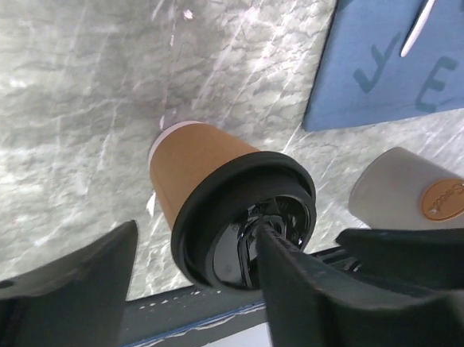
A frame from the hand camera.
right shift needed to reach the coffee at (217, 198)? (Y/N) Y
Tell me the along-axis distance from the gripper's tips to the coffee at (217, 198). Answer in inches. 0.5 in
